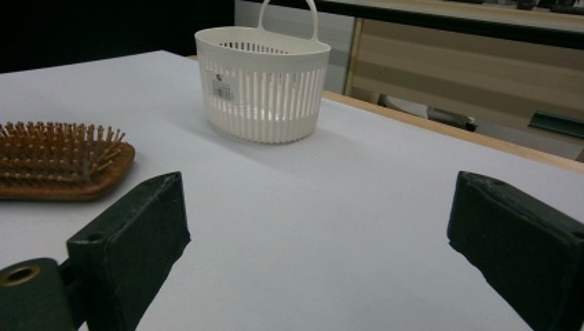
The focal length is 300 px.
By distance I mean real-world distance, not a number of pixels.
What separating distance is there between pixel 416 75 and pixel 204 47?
4.157 ft

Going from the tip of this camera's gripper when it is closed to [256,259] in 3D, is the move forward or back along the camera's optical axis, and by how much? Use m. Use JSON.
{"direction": "forward", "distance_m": 0.089}

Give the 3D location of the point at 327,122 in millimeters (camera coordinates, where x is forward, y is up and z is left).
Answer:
(406, 58, -49)

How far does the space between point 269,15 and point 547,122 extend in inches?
53.45

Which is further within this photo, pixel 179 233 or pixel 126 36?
pixel 126 36

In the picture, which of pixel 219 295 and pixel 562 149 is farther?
pixel 562 149

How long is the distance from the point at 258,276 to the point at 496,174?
0.923 feet

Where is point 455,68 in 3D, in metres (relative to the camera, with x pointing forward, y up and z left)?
(1.255, 0.408, -0.691)

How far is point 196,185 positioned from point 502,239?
23.5 cm

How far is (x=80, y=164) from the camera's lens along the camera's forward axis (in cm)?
23.5

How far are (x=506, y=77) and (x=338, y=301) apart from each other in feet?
4.457

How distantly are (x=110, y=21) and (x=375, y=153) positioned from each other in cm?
146.3

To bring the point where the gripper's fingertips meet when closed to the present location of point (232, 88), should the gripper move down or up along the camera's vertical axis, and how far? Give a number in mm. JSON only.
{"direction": "up", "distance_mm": 85}

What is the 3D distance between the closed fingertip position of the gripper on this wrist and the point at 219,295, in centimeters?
10.9

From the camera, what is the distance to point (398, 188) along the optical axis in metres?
0.285

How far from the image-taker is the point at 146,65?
1.858 feet

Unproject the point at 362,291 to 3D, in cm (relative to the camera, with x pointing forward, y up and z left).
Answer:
(18.7, -7.9, -4.5)

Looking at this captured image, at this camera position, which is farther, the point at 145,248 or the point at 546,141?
the point at 546,141

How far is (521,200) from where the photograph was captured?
7.3 cm

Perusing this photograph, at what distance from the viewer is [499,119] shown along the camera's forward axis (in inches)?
49.23

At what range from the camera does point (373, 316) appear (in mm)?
173

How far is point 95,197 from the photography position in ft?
0.787

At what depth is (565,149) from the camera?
1.190 metres

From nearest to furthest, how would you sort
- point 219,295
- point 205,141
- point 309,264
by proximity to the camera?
point 219,295 → point 309,264 → point 205,141

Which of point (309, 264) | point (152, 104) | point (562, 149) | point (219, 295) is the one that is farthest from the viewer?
point (562, 149)

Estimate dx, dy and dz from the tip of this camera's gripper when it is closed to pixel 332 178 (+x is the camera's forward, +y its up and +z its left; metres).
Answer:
(0.179, -0.006, -0.031)

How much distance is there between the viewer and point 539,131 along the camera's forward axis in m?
1.184
